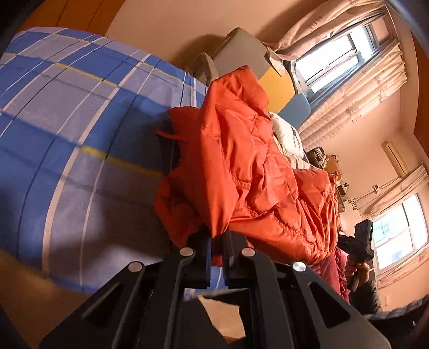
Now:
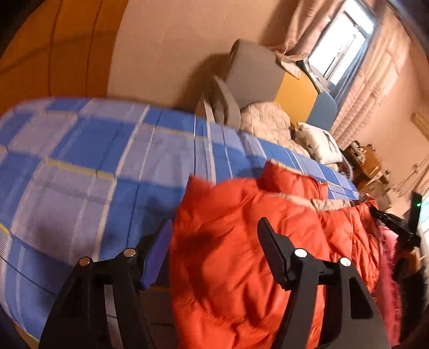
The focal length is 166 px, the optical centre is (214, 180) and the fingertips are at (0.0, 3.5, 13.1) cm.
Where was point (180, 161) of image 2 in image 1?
[171, 92]
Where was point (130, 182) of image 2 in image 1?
[130, 92]
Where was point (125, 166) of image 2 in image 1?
[127, 82]
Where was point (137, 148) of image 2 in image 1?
[139, 74]
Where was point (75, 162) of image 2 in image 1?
[83, 69]
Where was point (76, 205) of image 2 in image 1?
[80, 95]
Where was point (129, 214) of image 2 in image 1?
[124, 111]
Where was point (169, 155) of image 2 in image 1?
[163, 87]
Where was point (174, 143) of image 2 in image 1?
[168, 81]
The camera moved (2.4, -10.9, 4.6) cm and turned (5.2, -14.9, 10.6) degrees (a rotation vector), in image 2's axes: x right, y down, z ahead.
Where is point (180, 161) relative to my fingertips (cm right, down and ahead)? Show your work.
Same point in image 1: (171, 92)
Lens distortion: too large to triangulate
Estimated depth ≈ 30.0 cm
Right of the camera ≈ -6.3 cm
Down from the camera ≈ -3.5 cm
Offset = (right, down, depth) - fingertips = (-6.3, -3.5, 30.0) - (0.0, 3.5, 13.1) = (-6.3, -7.0, 16.9) cm
Would the fingertips close on that exact spot? no
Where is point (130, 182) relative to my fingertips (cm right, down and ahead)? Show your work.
Same point in image 1: (130, 92)
Lens distortion: too large to triangulate
Estimated depth ≈ 23.1 cm
Right of the camera ≈ -12.9 cm
Down from the camera ≈ 0.4 cm
Offset = (right, down, depth) - fingertips = (-12.9, 0.4, 23.1) - (0.0, 3.5, 13.1) = (-12.9, -3.1, 10.0) cm
Would the fingertips close on that exact spot? no
